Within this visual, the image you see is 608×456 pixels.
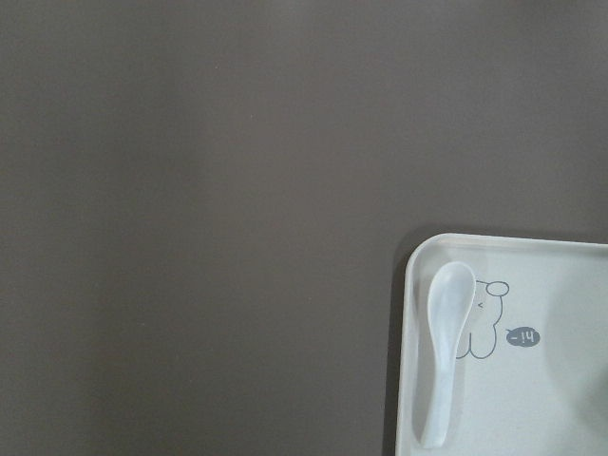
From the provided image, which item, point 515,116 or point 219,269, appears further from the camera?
point 515,116

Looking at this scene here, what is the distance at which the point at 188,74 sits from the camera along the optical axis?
340 millimetres

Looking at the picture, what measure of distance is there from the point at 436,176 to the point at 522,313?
131 mm

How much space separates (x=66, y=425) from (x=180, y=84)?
268mm

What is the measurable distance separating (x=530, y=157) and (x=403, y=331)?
0.178m

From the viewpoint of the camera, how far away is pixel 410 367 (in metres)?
0.344

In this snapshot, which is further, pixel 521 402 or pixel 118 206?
pixel 521 402

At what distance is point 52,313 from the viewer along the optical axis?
1.065 ft

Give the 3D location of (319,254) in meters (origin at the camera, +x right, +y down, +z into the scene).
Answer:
(0.012, 0.018, 0.345)

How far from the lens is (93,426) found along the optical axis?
12.77 inches

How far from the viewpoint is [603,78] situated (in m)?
0.373

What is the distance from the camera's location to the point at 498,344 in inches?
13.97

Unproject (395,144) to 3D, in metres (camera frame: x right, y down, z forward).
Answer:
(0.073, -0.069, 0.353)

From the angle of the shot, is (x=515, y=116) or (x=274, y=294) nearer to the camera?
(x=274, y=294)

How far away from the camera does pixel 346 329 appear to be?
0.344 meters

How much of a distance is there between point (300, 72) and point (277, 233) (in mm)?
128

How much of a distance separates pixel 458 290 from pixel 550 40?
0.742 feet

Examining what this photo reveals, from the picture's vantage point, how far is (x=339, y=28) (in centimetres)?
35.2

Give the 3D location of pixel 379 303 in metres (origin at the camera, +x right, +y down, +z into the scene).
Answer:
(0.059, 0.057, 0.348)

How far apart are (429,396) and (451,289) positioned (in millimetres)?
83

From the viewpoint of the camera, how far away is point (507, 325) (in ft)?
1.169
